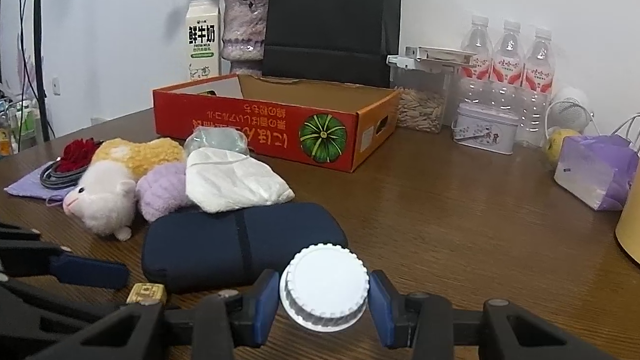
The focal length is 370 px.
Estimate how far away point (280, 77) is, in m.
0.702
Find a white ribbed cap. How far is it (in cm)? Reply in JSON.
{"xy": [324, 293], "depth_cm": 13.7}
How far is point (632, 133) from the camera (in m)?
0.515
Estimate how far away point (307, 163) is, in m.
0.434
